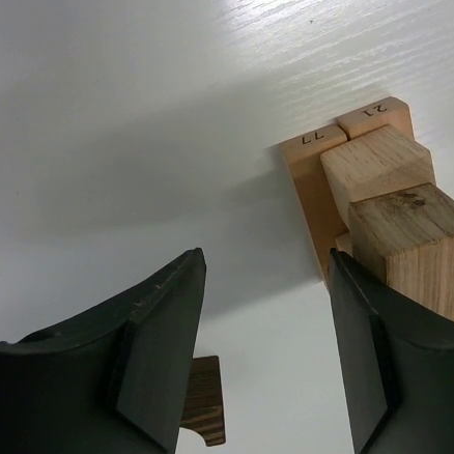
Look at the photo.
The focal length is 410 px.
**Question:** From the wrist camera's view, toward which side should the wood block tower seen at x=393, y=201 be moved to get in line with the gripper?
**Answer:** left

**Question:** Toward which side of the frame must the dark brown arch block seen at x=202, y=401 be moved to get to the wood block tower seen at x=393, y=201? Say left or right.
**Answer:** right

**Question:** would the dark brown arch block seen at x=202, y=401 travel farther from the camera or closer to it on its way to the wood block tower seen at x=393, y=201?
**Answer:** closer

